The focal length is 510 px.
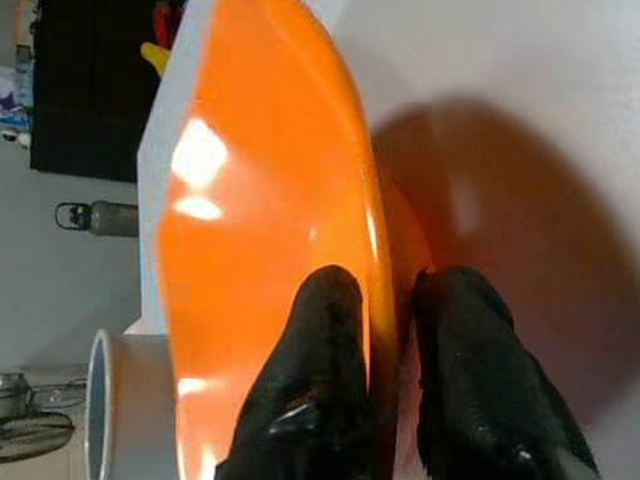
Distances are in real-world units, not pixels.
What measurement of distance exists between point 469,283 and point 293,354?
32 millimetres

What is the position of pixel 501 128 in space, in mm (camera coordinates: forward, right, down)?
(133, 49, -30)

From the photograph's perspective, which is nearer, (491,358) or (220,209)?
(491,358)

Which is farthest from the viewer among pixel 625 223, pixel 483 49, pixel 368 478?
pixel 483 49

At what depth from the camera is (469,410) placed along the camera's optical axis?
6.1 cm

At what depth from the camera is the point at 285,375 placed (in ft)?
0.223

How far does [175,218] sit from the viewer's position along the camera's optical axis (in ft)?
0.748

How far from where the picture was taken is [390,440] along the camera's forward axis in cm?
7.1

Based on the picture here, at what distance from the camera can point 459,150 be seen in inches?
5.81

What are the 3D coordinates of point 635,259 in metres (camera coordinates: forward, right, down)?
(0.099, 0.064, 0.004)

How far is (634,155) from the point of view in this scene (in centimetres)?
10.0

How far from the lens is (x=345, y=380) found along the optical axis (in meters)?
0.067

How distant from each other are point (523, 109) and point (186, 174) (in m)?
0.142

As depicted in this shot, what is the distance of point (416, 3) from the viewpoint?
0.171m

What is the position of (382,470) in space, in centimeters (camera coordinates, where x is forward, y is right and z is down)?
(7.0, 0.9, 3.2)

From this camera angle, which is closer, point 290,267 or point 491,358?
point 491,358

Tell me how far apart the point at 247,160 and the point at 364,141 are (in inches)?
4.60

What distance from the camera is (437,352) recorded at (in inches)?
2.82

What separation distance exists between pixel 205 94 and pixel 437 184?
3.61 inches

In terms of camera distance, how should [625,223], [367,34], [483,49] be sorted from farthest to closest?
[367,34] > [483,49] > [625,223]

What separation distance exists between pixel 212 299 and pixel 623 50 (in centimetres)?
17.7

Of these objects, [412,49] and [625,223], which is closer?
[625,223]

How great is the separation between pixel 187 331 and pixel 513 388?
188 mm
